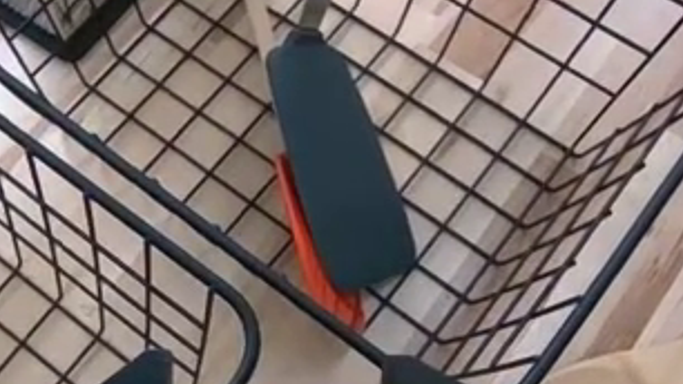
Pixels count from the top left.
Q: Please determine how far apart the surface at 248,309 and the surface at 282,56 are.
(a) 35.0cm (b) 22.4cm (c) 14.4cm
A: c
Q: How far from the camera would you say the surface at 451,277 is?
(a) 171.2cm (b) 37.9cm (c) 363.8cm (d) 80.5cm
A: b
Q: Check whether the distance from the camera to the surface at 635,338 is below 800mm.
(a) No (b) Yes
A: b
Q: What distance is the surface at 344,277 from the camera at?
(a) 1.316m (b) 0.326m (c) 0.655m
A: b
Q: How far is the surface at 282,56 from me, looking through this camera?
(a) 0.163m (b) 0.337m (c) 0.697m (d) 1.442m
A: b
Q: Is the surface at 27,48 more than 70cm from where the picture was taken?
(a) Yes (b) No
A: b
